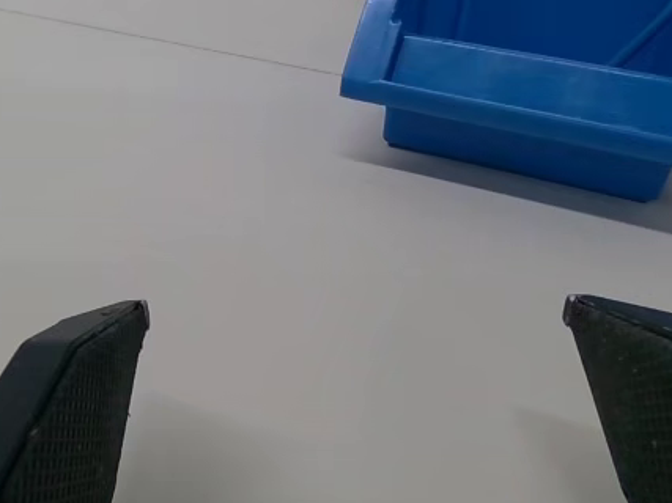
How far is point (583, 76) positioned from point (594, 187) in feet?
0.146

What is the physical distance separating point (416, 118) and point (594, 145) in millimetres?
63

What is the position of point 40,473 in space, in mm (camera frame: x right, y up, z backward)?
(-30, -23, -61)

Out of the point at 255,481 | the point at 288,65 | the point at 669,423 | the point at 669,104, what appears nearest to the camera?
the point at 669,423

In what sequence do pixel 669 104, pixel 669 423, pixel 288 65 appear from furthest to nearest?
pixel 288 65
pixel 669 104
pixel 669 423

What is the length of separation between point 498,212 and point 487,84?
4.4 centimetres

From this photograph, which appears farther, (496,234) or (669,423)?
(496,234)

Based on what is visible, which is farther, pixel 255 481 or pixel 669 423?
pixel 255 481

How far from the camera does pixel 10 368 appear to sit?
0.230 feet

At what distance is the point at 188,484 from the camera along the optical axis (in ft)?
0.358

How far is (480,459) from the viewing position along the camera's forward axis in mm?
122

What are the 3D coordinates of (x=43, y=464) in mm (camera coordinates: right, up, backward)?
(-30, -22, -62)

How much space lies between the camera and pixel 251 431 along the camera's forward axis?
0.404 ft

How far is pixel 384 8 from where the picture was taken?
0.221 meters

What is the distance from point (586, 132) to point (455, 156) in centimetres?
5.3

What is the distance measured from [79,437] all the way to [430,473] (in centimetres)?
7.3

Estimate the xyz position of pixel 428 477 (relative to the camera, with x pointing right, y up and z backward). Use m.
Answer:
(0.018, -0.044, -0.120)

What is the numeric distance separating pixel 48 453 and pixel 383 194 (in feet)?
0.558

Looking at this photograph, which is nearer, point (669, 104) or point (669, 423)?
point (669, 423)

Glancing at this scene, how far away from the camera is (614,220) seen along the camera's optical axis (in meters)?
0.220

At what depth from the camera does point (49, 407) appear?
64mm

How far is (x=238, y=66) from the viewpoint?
12.60 inches

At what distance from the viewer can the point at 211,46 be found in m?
0.346
